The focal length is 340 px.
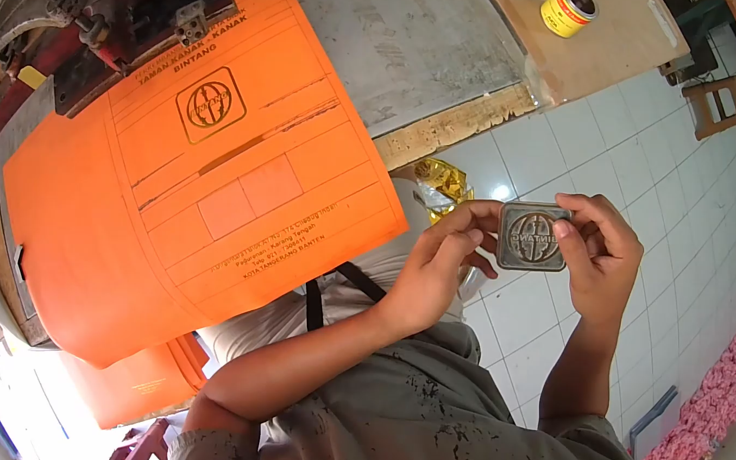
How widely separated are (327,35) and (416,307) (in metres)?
0.272

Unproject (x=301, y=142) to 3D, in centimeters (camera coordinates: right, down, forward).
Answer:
(-6.1, -7.9, 29.4)

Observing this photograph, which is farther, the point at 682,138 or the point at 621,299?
the point at 682,138

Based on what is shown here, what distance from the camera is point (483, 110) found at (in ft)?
1.028

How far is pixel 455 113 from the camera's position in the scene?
0.311 metres

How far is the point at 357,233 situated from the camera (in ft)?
1.084

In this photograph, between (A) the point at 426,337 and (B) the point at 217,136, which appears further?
(A) the point at 426,337

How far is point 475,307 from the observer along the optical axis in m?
1.227

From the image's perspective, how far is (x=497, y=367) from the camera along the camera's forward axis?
1.240 metres

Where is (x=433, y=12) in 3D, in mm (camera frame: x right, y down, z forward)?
(70, -235, 302)

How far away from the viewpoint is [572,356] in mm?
314

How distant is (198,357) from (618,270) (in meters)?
0.845

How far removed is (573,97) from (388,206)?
25.7 centimetres

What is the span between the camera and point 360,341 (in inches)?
11.84

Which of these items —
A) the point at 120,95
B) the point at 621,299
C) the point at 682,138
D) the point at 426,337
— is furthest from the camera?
the point at 682,138

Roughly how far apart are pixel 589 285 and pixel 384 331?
0.190 metres

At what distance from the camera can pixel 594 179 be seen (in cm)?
125.3

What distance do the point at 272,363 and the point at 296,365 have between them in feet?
0.095

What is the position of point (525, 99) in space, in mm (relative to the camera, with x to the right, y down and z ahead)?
(172, -140, 316)

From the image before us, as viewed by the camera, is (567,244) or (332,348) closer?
(567,244)

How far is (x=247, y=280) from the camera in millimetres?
317

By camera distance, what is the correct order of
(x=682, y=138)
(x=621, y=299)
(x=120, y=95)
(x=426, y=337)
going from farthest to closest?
(x=682, y=138) > (x=426, y=337) > (x=120, y=95) > (x=621, y=299)

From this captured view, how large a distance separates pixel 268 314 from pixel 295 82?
370mm
